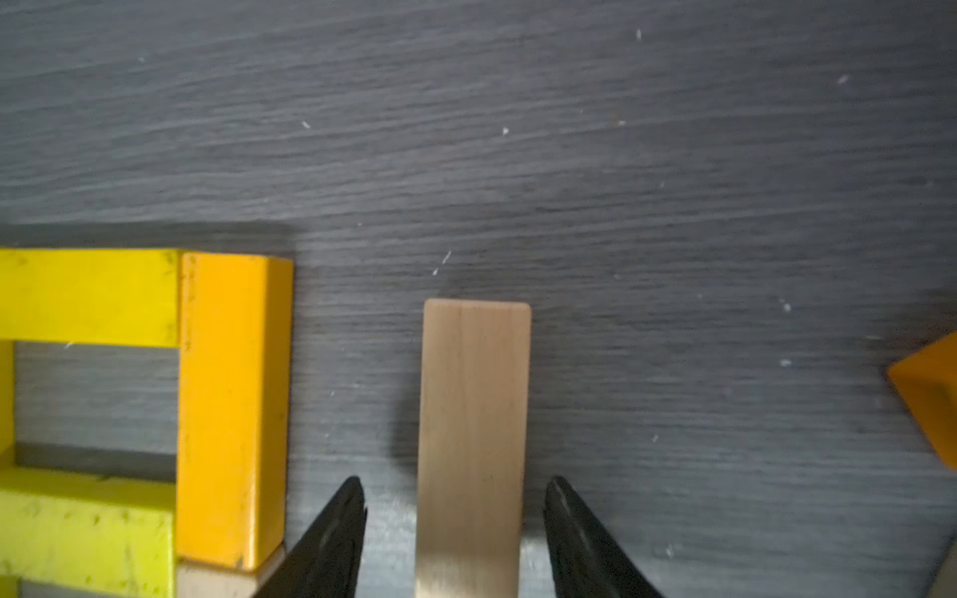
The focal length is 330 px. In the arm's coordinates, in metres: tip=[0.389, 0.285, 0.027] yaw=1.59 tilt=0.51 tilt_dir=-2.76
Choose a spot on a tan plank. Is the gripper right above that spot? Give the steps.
Tan plank: pixel (471, 440)
Spot straight below the gripper: (465, 492)
Gap right in the image ≈ 0.003 m
Gap up in the image ≈ 0.015 m
Image right, in the arm's axes = (cos(yaw), sin(yaw)) = (cos(1.59), sin(1.59)) = (-0.019, 1.000)
Image up, in the arm's axes = (-sin(yaw), cos(yaw)) = (-1.000, -0.019)
Move = gap right × image right + gap up × image up = 0.003 × (-0.019, 1.000) + 0.015 × (-1.000, -0.019) = (-0.015, 0.003) m
Goal = tip + move = (0.389, 0.285) + (-0.015, 0.003) = (0.374, 0.288) m
Distance to move = √((-0.015)² + 0.003²) = 0.015 m
Lined up (within 0.02 m)? 0.015 < 0.02, so yes
